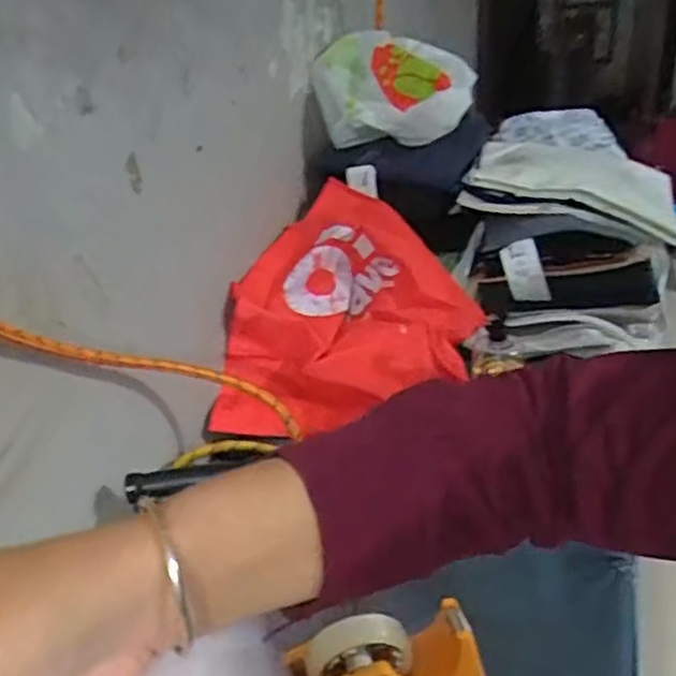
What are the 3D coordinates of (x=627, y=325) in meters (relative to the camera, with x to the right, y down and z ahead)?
(0.505, -0.022, 1.209)

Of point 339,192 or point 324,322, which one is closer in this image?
point 324,322

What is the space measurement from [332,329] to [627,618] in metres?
0.629

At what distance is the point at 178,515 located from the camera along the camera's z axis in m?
0.228

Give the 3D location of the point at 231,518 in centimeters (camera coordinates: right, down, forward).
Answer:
(-3.7, 6.2, 23.7)

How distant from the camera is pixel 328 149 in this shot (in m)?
1.406

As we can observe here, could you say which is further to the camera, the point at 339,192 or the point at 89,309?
the point at 339,192

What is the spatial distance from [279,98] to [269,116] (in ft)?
0.193

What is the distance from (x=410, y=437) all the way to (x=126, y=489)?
601mm

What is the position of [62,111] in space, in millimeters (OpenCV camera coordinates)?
(-282, -232, 709)

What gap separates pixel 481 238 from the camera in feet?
4.176

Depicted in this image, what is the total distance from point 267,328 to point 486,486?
32.32 inches

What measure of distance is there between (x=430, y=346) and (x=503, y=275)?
0.248 metres

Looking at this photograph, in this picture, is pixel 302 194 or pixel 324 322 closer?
pixel 324 322

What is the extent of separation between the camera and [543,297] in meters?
1.207

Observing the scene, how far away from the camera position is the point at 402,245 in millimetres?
1191

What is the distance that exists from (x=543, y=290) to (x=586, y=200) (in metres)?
0.180

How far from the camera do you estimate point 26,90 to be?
0.655m

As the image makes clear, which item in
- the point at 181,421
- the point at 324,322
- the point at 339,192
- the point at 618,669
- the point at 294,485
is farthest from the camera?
the point at 339,192

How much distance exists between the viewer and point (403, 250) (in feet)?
3.880

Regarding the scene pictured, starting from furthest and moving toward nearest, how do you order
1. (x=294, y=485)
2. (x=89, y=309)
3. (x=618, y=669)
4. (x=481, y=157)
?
(x=481, y=157) → (x=89, y=309) → (x=618, y=669) → (x=294, y=485)

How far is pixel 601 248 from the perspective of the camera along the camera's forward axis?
1.190m

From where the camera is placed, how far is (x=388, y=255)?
1.184 m
